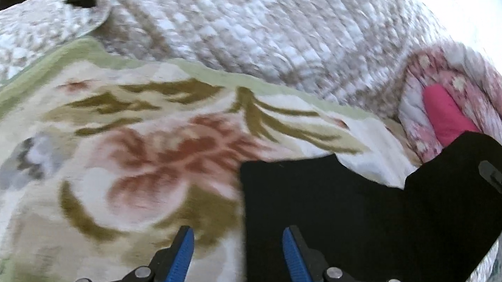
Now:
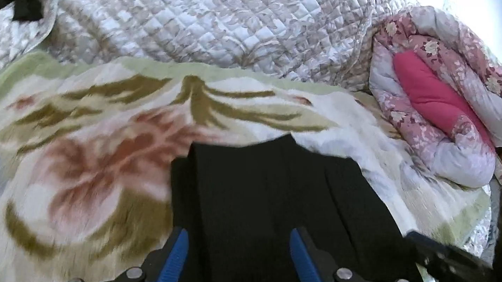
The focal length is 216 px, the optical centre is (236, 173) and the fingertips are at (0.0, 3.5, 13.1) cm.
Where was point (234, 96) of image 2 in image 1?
[282, 112]
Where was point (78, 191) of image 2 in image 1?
[140, 181]
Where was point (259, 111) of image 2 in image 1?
[304, 129]
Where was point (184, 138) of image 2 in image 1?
[242, 145]
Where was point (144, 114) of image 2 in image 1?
[202, 118]
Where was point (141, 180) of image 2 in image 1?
[209, 179]
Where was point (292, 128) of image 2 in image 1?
[333, 149]
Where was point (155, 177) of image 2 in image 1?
[222, 178]
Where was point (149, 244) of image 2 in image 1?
[217, 238]
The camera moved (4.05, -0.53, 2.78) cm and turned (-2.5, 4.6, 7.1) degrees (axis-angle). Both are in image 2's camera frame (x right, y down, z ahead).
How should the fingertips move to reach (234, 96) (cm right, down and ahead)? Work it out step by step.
Match in image 1: (282, 112)
Lens distortion: too large to triangulate
Depth by eye ~ 33.6 cm
Right of the camera ~ -0.5 cm
Down from the camera ~ -12.6 cm
Offset = (right, down, depth) - fingertips = (-0.5, -12.6, 33.6) - (0.0, 3.5, 13.1) = (-0.5, -16.1, 20.5) cm
Would the fingertips close on that exact spot? no
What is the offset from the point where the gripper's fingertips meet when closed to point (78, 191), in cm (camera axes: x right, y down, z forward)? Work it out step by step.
Match in image 1: (140, 181)
Lens distortion: too large to triangulate
Depth by eye ~ 16.7 cm
Right of the camera ~ -15.2 cm
Down from the camera ~ 1.7 cm
Offset = (right, down, depth) - fingertips = (-15.2, 1.7, 16.7) - (0.0, 3.5, 13.1) = (-15.2, -1.8, 3.6) cm
Would the fingertips close on that exact spot? no
